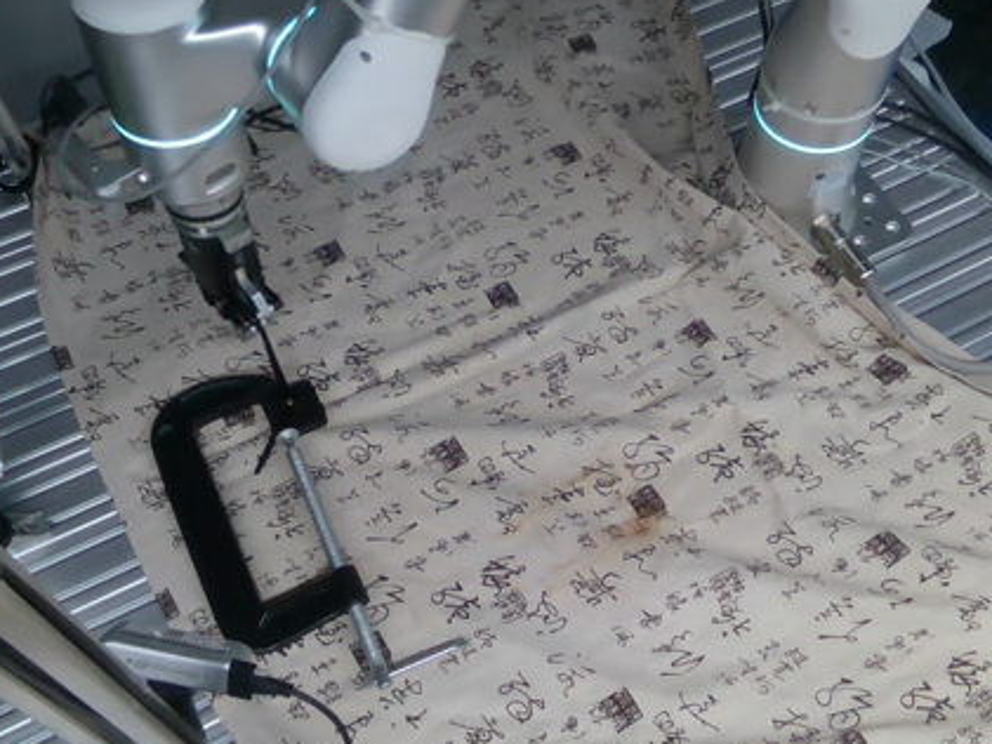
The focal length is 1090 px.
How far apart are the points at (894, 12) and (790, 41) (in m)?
0.10
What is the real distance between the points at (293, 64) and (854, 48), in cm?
50.6
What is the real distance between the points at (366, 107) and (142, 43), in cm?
16.3
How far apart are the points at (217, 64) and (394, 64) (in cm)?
14.3
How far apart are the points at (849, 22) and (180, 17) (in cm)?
55.6
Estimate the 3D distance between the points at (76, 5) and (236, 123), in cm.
16.7
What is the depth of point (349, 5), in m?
0.74
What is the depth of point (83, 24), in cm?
76.2
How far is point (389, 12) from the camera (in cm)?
72.9
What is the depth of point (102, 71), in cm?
79.7
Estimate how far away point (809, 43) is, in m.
0.99
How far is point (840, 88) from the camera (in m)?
1.02
